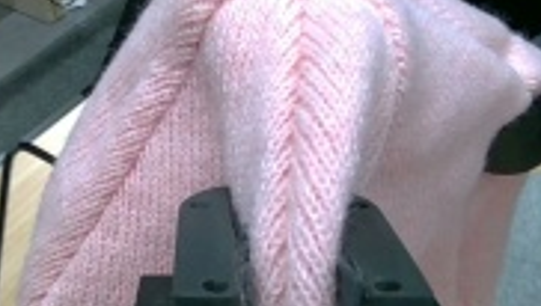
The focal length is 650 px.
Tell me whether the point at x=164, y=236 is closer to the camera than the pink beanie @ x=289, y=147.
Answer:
no
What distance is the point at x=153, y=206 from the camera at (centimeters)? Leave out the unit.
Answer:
12.2
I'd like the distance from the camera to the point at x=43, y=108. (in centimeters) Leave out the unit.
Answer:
141.1
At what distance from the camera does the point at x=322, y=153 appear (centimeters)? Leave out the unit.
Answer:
9.4
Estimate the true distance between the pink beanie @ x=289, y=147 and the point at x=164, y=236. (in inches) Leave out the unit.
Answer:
1.5
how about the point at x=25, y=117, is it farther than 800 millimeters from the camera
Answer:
yes
